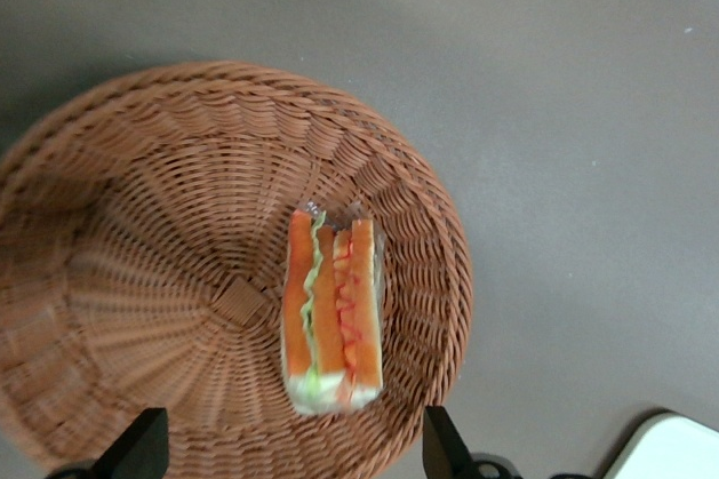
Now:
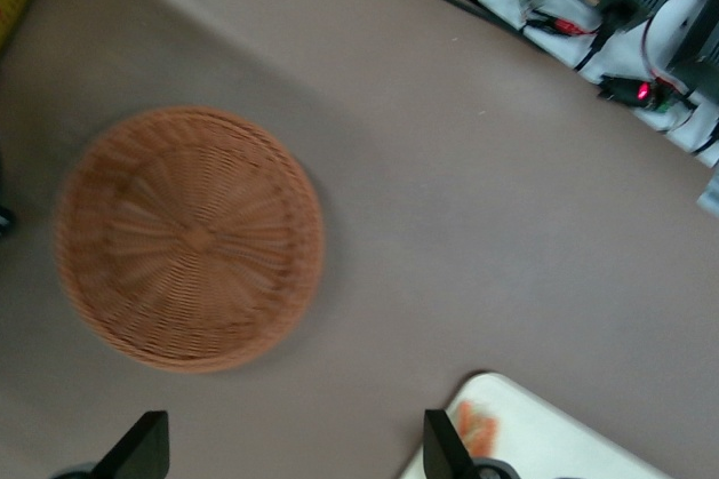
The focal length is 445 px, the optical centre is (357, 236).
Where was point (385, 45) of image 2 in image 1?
out of view
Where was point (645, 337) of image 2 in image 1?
out of view
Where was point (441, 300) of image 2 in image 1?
[607, 328]
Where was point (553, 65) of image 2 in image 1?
out of view
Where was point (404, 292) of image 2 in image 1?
[556, 325]
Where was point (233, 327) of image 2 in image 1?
[318, 431]
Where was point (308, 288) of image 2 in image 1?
[444, 365]
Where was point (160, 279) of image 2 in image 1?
[181, 375]
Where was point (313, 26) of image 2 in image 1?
out of view
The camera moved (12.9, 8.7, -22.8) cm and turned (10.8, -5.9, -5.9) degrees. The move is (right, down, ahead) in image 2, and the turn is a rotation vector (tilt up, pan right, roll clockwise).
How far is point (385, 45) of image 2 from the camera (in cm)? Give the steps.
In image 1: out of view, so can't triangulate
Estimated depth ≈ 53.2 cm
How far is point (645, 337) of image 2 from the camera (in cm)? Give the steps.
In image 1: out of view, so can't triangulate
Estimated depth ≈ 56.9 cm
